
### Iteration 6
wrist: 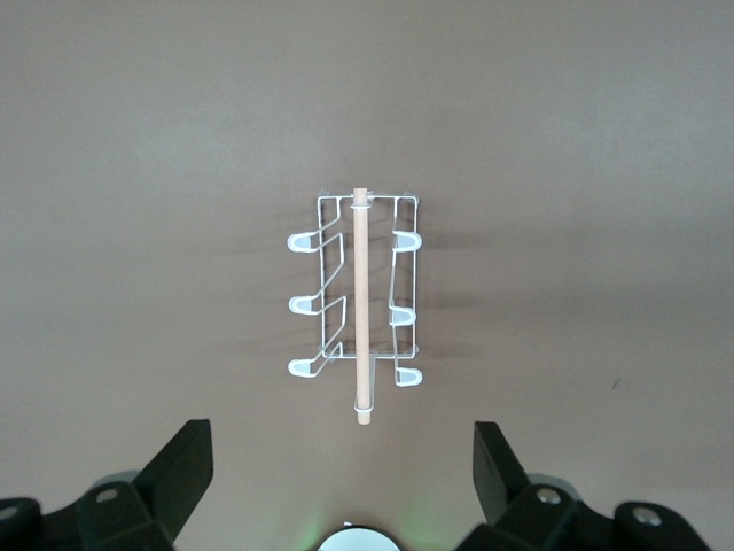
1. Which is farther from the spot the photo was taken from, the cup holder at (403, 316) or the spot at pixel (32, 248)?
spot at pixel (32, 248)

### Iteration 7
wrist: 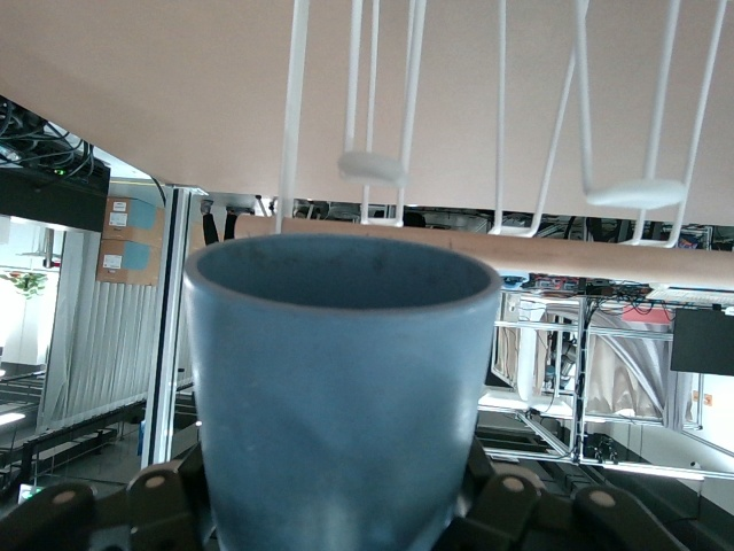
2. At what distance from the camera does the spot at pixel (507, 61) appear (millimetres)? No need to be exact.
345
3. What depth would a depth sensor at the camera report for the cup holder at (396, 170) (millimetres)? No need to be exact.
188
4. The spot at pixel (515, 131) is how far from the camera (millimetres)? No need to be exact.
474

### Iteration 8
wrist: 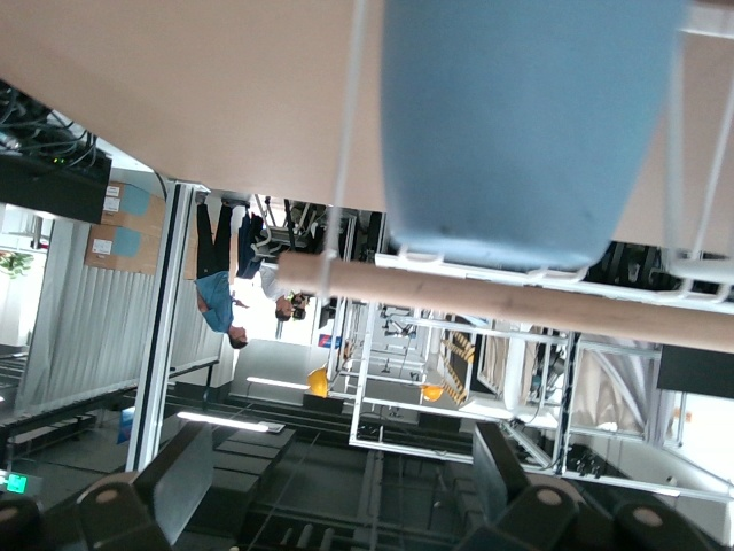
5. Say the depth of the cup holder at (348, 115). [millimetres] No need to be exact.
439
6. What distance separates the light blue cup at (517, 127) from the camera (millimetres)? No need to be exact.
158

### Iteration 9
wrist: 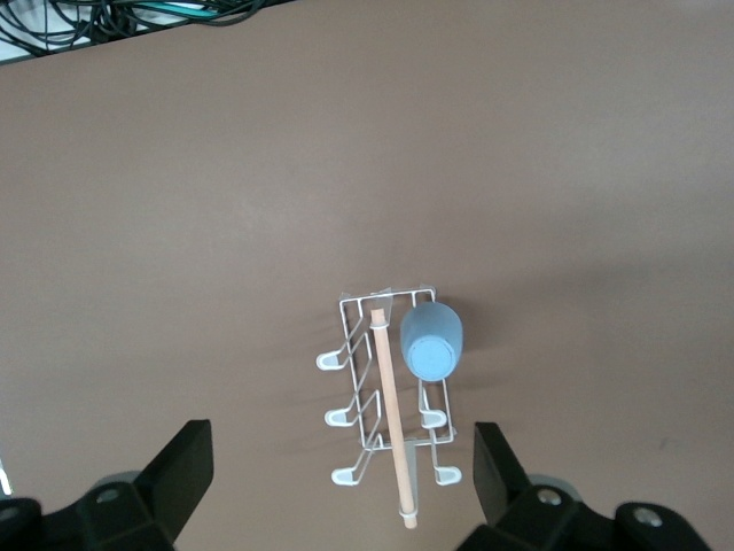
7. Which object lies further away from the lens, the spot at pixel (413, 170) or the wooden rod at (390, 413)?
spot at pixel (413, 170)
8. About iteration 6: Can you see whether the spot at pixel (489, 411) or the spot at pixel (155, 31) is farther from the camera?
spot at pixel (489, 411)
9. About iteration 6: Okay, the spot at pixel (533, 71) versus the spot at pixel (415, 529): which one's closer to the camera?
spot at pixel (533, 71)
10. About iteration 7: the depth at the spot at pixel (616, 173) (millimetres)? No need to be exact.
578
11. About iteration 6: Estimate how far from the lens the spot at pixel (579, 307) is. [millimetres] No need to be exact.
623
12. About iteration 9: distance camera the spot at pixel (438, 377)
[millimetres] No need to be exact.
480
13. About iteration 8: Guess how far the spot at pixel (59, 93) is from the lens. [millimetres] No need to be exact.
487
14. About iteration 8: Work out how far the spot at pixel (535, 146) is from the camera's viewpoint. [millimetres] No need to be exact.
159
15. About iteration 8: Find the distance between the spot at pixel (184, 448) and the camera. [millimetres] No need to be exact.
129
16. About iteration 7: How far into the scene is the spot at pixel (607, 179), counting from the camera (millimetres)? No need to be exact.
602
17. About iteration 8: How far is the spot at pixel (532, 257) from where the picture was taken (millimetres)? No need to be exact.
160
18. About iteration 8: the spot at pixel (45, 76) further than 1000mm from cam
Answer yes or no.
No.
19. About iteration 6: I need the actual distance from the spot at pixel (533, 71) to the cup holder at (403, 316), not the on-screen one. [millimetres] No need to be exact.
360
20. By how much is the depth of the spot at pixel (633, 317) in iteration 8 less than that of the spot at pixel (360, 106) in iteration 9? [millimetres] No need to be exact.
450
